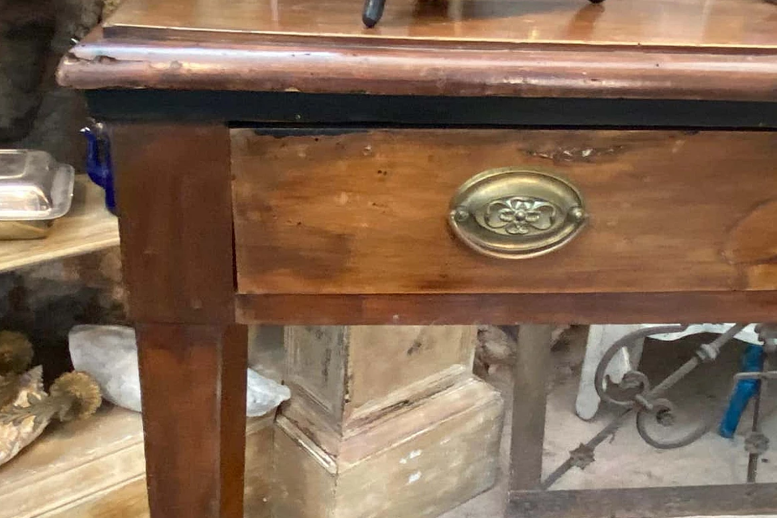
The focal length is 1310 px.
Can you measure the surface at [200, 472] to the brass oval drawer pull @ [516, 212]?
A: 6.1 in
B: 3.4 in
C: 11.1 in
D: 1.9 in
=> C: 11.1 in
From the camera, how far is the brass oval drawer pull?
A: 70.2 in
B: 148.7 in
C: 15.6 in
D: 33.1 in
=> D: 33.1 in
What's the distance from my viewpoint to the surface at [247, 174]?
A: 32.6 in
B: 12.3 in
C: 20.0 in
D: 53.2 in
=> A: 32.6 in
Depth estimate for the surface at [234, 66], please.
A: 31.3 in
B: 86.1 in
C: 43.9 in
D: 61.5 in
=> A: 31.3 in
